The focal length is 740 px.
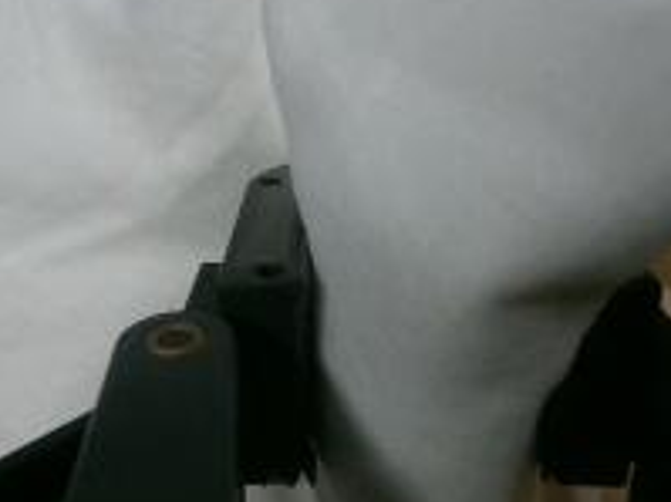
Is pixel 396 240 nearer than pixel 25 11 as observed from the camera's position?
Yes

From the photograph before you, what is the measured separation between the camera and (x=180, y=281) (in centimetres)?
9.9

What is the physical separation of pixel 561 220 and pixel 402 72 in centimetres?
2.1

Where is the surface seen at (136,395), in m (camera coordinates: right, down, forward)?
(-0.017, 0.012, 0.064)

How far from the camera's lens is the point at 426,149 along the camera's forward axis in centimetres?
6.8

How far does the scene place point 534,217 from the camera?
6.1cm

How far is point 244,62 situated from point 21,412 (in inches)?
2.20

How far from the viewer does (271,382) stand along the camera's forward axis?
79 mm

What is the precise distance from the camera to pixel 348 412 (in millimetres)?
82

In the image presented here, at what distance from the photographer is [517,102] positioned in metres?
0.061

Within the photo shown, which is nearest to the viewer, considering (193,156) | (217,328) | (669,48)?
(669,48)

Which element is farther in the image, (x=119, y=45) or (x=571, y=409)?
(x=119, y=45)

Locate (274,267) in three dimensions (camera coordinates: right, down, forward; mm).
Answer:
(-7, 2, 80)

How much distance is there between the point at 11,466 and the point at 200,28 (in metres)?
0.061

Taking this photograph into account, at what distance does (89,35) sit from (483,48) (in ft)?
0.220

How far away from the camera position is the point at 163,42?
101 millimetres

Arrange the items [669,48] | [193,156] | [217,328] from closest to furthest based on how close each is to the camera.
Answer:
[669,48], [217,328], [193,156]

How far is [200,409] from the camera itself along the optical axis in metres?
0.063

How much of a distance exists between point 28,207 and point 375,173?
58 millimetres

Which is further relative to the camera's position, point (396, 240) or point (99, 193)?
point (99, 193)

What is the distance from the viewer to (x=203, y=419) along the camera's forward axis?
6.1cm

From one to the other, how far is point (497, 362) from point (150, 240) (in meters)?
0.053

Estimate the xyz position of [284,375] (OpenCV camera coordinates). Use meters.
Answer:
(-0.005, 0.013, 0.079)
